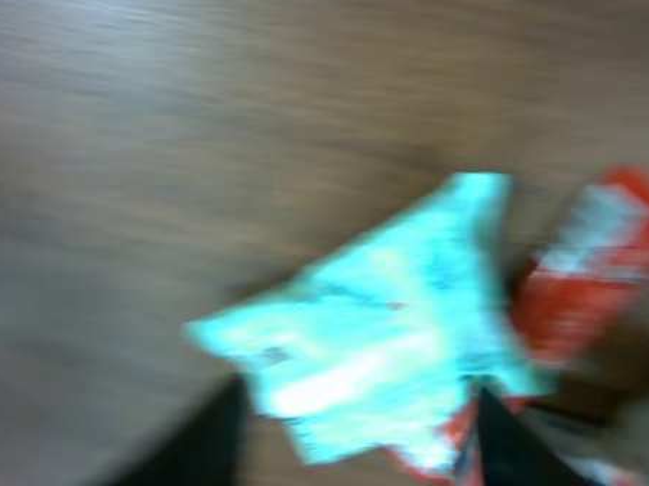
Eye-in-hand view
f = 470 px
Robot, how far are your fingertips from the pale green packet? Distance is 7.5 centimeters.
